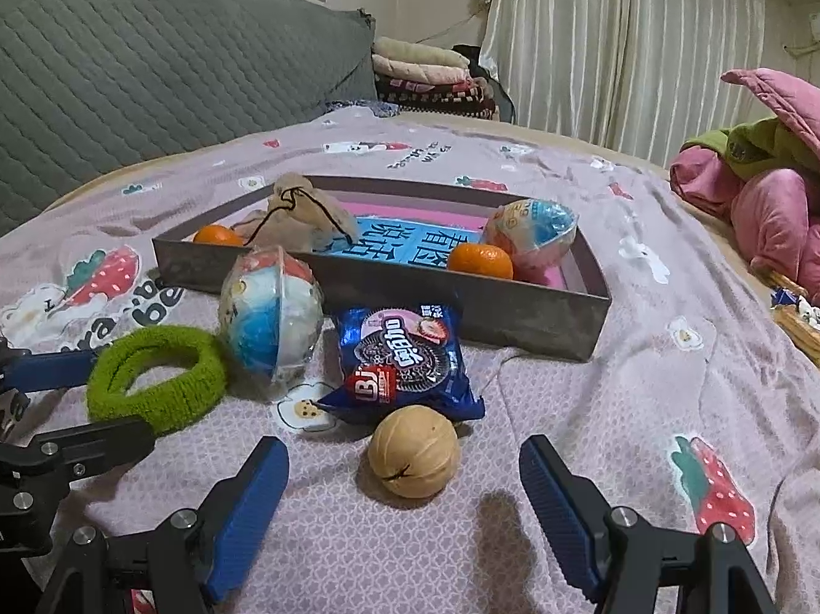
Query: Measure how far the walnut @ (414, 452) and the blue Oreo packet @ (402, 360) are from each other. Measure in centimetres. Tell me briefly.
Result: Best guess: 4.3 centimeters.
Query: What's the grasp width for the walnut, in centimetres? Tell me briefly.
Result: It measures about 3.1 centimeters.
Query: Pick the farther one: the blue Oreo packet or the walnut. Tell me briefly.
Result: I'd go with the blue Oreo packet.
